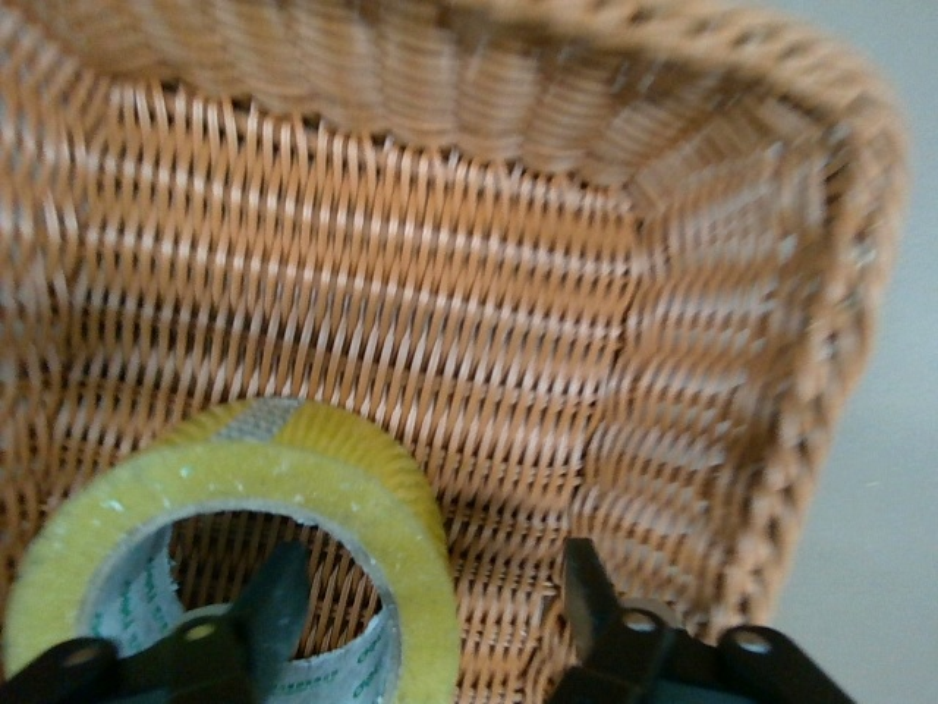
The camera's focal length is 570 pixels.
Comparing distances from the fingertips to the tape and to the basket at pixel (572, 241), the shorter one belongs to the tape.
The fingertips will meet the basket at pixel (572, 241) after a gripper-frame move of 4.3 cm to the right, 9.3 cm up and 2.8 cm forward.
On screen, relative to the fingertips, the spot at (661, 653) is lower.
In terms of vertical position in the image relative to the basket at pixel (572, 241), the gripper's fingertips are further down.
